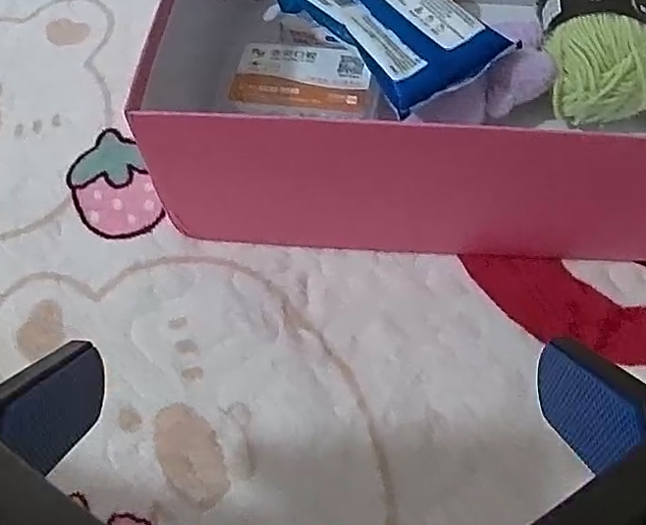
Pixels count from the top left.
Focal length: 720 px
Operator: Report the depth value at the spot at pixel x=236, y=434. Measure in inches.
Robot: ~13.2 in.
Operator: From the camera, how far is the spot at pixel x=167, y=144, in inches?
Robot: ~12.6 in.
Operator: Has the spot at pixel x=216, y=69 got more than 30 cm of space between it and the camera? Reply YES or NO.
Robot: YES.
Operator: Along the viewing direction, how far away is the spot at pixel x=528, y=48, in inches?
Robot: ~15.2 in.
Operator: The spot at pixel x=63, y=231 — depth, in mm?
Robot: ~402 mm.
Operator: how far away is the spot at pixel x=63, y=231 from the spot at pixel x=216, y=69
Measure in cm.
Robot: ~13.4 cm.
